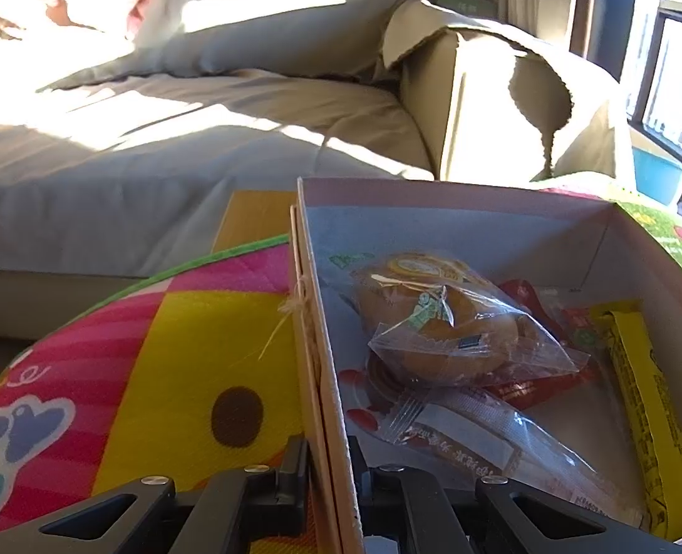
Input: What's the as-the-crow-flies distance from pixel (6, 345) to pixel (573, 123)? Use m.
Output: About 1.138 metres.
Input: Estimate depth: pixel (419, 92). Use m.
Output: About 0.776 metres.
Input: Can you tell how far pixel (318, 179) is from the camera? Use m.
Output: About 0.214 metres.
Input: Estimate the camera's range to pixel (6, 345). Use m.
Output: About 0.830 metres.
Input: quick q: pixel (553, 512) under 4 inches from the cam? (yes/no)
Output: Yes.
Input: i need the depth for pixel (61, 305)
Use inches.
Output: About 29.1 inches.
